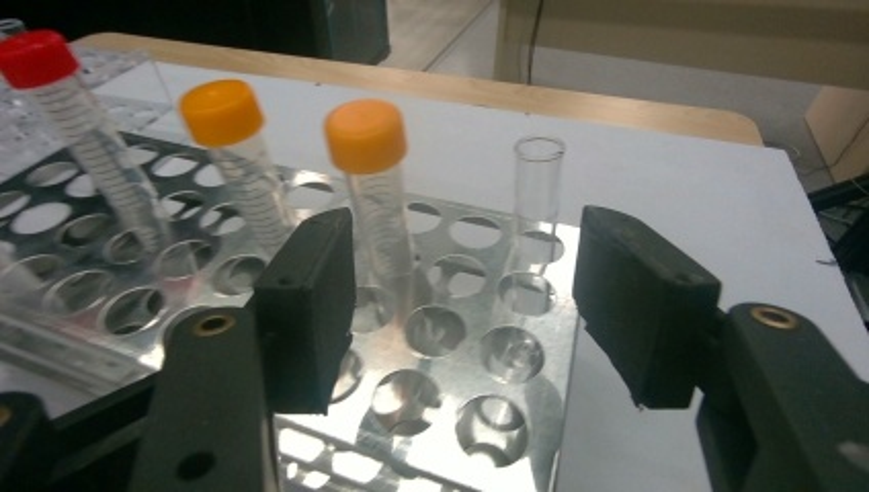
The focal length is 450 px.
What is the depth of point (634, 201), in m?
0.29
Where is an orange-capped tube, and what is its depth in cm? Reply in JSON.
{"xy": [365, 140], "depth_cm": 11.1}
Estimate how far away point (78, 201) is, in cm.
18.1
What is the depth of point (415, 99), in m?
0.40
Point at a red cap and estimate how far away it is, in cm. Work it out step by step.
Pixel: (37, 60)
Opposite edges: (27, 31), (44, 82)
Apparent size = √((44 - 27)² + (82 - 31)²) = 54 px
True size ≈ 1.8 cm
Depth = focal length × true size / apparent size = 450 × 1.8 / 54 = 15.0 cm
